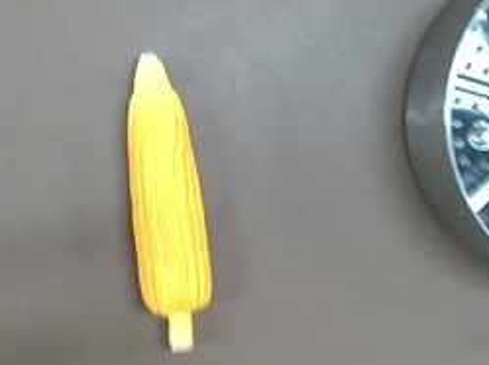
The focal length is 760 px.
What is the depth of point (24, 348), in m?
0.568
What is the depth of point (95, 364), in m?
0.569
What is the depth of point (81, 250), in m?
0.560
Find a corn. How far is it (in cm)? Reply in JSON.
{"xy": [169, 224], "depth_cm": 51.8}
